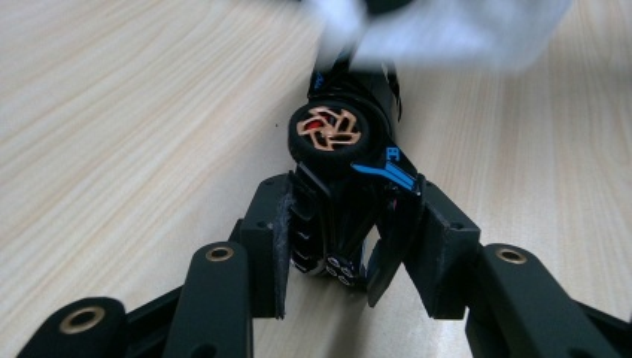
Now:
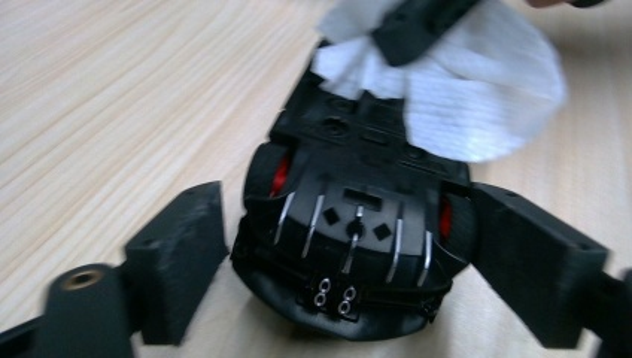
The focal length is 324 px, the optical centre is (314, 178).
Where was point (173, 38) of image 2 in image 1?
[155, 44]
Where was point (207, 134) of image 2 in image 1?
[185, 134]
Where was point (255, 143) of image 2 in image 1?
[229, 144]
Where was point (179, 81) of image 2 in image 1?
[160, 84]
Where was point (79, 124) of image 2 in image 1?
[60, 122]
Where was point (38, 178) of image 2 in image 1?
[17, 171]
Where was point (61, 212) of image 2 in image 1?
[41, 203]
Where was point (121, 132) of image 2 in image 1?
[102, 130]
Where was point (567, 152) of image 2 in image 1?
[508, 157]
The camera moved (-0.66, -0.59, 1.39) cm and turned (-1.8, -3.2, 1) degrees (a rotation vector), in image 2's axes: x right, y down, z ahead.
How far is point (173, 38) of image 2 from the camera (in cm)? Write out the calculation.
Match in image 1: (155, 44)
Lens distortion: small
With the camera's turn undone = (155, 44) rotated by (1.8, 3.2, -1) degrees = (173, 38)
Shift in x = 173 - 173 = 0 px, too small to triangulate
Estimated depth ≈ 21.2 cm
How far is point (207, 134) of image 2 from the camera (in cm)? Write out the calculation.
Match in image 1: (185, 134)
Lens distortion: small
With the camera's turn undone = (185, 134) rotated by (1.8, 3.2, -1) degrees = (204, 127)
Shift in y = 127 - 134 = -7 px, too small to triangulate
Estimated depth ≈ 16.0 cm
